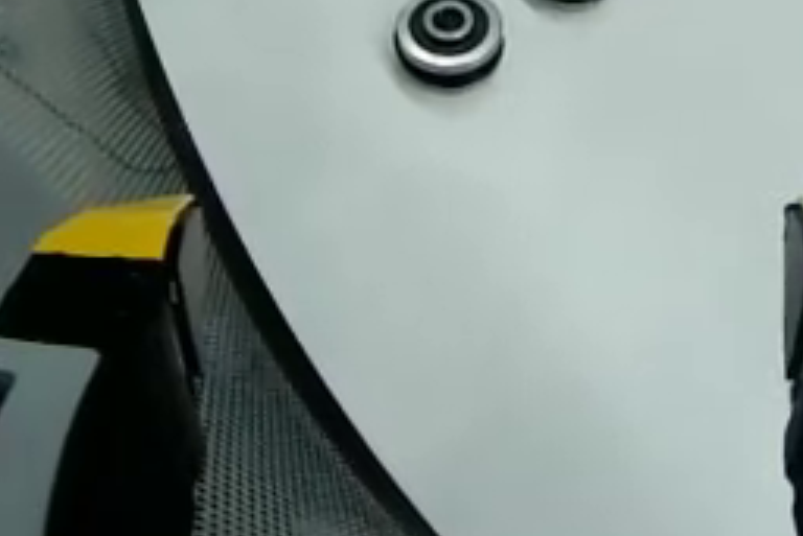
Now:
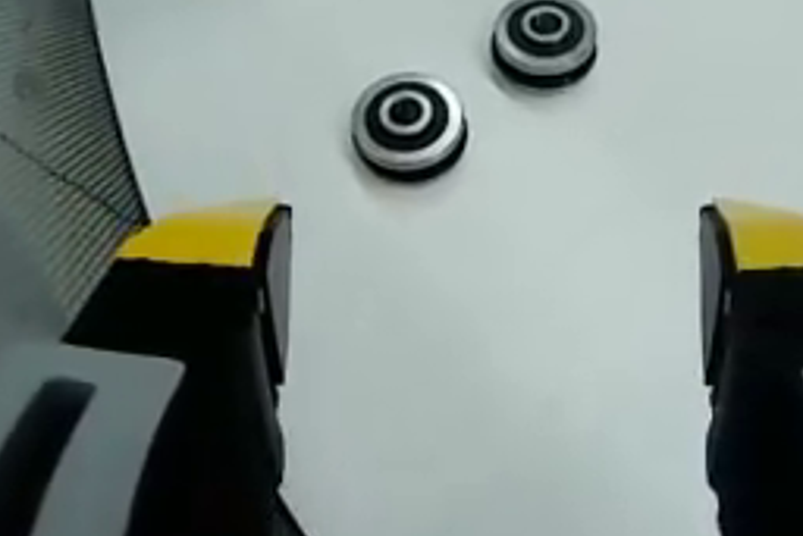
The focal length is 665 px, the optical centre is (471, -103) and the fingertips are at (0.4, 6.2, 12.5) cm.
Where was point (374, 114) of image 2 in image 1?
[418, 21]
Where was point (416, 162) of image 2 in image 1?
[456, 67]
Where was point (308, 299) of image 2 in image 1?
[351, 206]
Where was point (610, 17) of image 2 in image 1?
out of view
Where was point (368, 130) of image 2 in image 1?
[411, 35]
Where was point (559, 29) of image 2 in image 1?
out of view
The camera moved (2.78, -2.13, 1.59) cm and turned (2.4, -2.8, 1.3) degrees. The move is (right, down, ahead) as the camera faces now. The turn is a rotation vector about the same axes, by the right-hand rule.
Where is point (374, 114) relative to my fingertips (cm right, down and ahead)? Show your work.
In image 1: (418, 21)
Lens distortion: small
With the camera's turn undone = (418, 21) rotated by (-2.4, 2.8, -1.3) degrees = (453, 51)
Parallax in x = 453 - 374 = 79 px
Pixels from centre = 453 - 471 = -18 px
Depth = (focal length · move right - pixels from centre · move ahead) / parallax = (665 · 2.78 - (-18) · 1.59) / 79 = (1848.7 - (-28.62)) / 79 = 1877.32 / 79 = 23.8 cm
Right of the camera ≈ -3.6 cm
Down from the camera ≈ 8.1 cm
From the fingertips = (right, down, depth) - fingertips = (-3.6, 8.1, 23.8) - (0.4, 6.2, 12.5) = (-4.0, 1.9, 11.3) cm
Would closing now pinch that exact spot? no
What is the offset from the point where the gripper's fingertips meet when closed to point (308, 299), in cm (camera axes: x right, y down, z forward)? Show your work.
In image 1: (351, 206)
Lens distortion: too large to triangulate
Depth ≈ 19.1 cm
Right of the camera ≈ -5.5 cm
Down from the camera ≈ 13.7 cm
From the fingertips = (right, down, depth) - fingertips = (-5.5, 13.7, 19.1) - (0.4, 6.2, 12.5) = (-5.9, 7.5, 6.6) cm
Would closing now pinch that exact spot? no
